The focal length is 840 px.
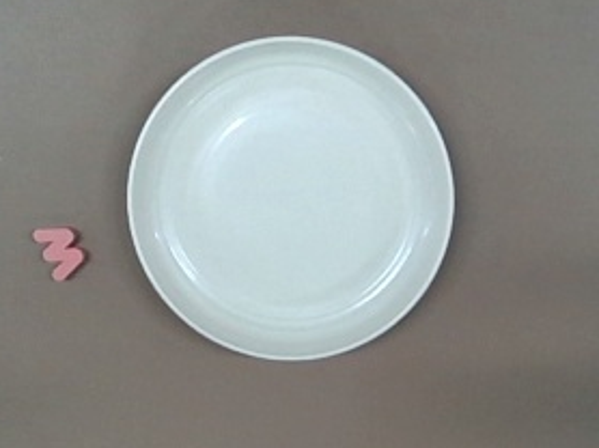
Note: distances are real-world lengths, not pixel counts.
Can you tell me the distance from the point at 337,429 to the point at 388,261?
4.73 inches

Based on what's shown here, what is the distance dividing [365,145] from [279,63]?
73 mm

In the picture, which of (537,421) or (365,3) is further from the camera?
(537,421)

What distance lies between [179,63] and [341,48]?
0.336ft

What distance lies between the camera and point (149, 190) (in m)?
0.517

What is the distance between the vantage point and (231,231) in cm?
53.0

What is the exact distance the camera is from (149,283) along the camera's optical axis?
541 millimetres

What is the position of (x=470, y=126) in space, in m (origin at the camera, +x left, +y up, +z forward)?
(-0.107, 0.061, 0.523)

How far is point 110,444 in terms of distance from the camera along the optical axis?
1.830ft

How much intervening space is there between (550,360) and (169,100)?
0.969ft

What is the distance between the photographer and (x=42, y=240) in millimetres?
535

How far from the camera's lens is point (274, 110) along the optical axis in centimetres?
51.9

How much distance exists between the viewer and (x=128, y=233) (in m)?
0.537

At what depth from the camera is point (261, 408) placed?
0.552 metres

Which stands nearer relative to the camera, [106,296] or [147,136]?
[147,136]

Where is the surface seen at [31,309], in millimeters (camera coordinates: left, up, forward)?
(176, -56, 546)

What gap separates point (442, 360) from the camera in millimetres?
545

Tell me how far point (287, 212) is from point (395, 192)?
69 mm

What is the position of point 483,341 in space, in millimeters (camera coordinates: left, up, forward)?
(-120, -77, 542)

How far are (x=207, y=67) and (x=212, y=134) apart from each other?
0.043m

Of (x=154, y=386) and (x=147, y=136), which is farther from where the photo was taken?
(x=154, y=386)
